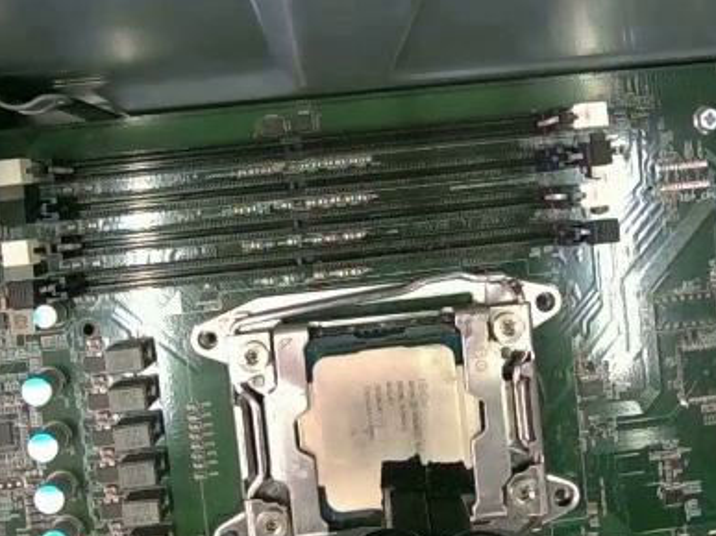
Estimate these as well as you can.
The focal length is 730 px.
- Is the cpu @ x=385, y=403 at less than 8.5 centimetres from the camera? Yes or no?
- no
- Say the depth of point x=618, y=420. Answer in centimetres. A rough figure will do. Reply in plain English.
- It's 21 centimetres away.
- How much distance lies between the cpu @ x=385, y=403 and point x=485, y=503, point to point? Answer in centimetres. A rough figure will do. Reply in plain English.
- Just about 4 centimetres.
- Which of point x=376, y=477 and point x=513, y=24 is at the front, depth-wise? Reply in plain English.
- Going with point x=513, y=24.
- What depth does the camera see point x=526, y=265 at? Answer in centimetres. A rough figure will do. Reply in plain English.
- That's 21 centimetres.
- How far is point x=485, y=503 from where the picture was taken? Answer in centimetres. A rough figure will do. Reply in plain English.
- Roughly 21 centimetres.
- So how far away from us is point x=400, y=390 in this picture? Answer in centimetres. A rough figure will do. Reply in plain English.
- It's roughly 20 centimetres from the lens.
